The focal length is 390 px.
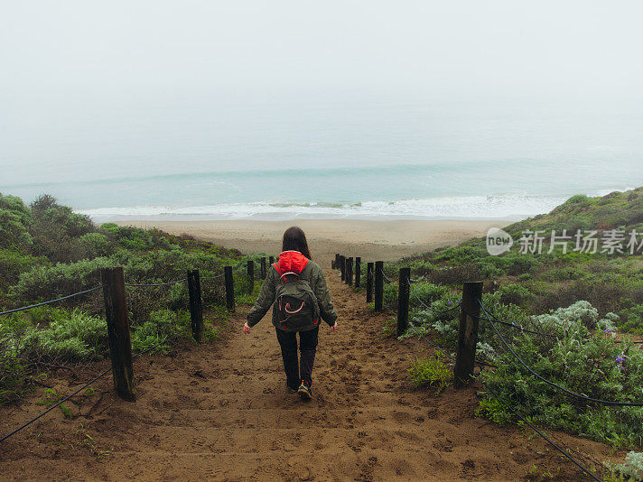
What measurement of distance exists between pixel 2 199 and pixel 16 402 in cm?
968

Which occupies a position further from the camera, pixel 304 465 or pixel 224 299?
pixel 224 299

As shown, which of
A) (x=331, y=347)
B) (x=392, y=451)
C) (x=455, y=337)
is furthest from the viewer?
(x=331, y=347)

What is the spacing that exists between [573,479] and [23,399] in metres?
4.24

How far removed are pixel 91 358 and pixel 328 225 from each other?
94.3 ft

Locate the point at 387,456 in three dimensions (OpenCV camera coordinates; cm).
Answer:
(51, 165, 300)

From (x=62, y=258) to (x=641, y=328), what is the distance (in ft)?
37.6

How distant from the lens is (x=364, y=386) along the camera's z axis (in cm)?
454

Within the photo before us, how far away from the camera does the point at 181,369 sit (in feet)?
15.9

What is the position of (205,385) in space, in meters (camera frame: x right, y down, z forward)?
(-1.34, 1.67, 4.54)

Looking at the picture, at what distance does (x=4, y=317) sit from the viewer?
505 cm

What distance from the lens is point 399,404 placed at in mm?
3989

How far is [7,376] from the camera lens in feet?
11.3

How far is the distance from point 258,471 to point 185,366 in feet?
8.33

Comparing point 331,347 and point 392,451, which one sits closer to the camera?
point 392,451

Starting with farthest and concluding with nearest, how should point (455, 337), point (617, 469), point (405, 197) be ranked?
point (405, 197) > point (455, 337) > point (617, 469)

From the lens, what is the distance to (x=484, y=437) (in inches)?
127

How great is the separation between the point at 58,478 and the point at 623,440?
3908 mm

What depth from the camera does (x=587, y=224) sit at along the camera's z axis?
16.0m

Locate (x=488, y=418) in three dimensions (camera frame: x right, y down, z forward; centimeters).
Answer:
(147, 156, 345)

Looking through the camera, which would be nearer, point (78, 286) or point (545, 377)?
point (545, 377)

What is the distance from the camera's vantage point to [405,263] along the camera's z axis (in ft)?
49.5

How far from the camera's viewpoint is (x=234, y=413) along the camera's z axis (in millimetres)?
3848
